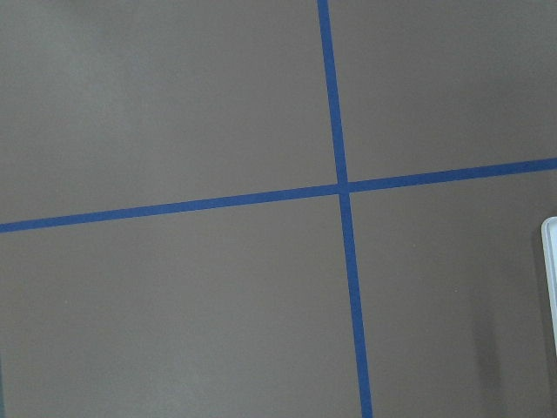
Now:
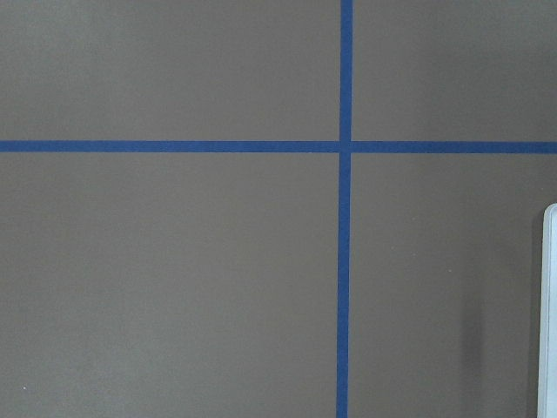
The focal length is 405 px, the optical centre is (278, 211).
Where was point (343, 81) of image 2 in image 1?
[334, 131]
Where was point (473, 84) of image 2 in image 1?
[453, 117]
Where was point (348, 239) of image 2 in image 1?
[356, 270]
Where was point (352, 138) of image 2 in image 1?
[349, 180]
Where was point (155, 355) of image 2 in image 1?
[198, 388]
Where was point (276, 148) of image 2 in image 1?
[283, 196]
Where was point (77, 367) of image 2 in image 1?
[134, 402]
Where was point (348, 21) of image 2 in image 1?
[333, 80]
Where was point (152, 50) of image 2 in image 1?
[174, 128]
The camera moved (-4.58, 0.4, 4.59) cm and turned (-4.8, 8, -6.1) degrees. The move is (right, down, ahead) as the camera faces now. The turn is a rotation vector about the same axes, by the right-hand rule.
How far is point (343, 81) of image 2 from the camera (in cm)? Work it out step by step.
Match in image 1: (334, 131)
Lens distortion: small
Without the rotation = (334, 131) rotated by (4.8, -8, 6.1) degrees = (288, 100)
Parallax in x = 288 − 343 = -55 px
Pixels from centre = 288 − 278 = 10 px
Depth = (focal length × move right − pixels from centre × move ahead) ÷ parallax = (405 × (-4.58) − 10 × 4.59) ÷ (-55) = (-1854.9 − 45.9) ÷ (-55) = -1900.8 ÷ (-55) = 34.6 cm
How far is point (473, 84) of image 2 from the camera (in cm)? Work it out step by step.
Match in image 1: (453, 117)
Lens distortion: small
Without the rotation = (453, 117) rotated by (4.8, -8, 6.1) degrees = (403, 102)
Parallax in x = 403 − 473 = -70 px
Pixels from centre = 403 − 278 = 125 px
Depth = (focal length × move right − pixels from centre × move ahead) ÷ parallax = (405 × (-4.58) − 125 × 4.59) ÷ (-70) = (-1854.9 − 573.75) ÷ (-70) = -2428.65 ÷ (-70) = 34.7 cm
